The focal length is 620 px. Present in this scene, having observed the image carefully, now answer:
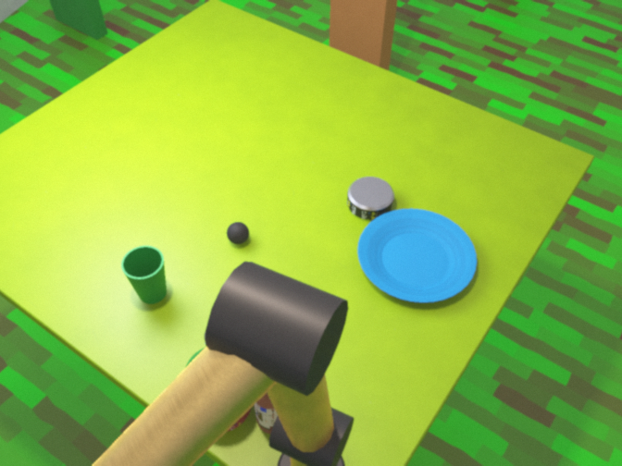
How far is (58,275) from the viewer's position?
105.0 centimetres

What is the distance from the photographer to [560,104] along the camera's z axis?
8.875 ft

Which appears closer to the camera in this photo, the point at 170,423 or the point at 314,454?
the point at 170,423

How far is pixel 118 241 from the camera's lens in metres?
1.097

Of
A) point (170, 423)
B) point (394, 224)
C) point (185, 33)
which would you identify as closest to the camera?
point (170, 423)

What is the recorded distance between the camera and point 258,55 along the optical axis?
4.780 ft

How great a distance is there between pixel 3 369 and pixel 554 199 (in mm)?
1635

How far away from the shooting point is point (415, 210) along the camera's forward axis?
1121mm

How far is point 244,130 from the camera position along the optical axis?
128.8cm

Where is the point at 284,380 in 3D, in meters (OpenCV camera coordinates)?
(-0.017, 0.096, 0.405)

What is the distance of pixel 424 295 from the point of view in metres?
1.010

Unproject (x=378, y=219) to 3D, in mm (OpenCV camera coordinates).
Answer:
(120, -24, 1107)

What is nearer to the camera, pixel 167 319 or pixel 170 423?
pixel 170 423

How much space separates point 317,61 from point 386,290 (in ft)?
2.192

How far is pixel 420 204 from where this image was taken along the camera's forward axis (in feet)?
3.799

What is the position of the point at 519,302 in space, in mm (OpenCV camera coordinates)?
(689, 231, 2043)

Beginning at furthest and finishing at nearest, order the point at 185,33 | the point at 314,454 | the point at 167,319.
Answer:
the point at 185,33, the point at 167,319, the point at 314,454

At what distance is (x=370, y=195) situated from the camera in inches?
44.27

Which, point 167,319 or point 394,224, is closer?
point 167,319

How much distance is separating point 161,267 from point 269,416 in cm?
29.1

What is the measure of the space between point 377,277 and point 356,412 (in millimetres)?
233

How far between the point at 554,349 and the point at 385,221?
1.106m

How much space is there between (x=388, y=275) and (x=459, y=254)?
132mm
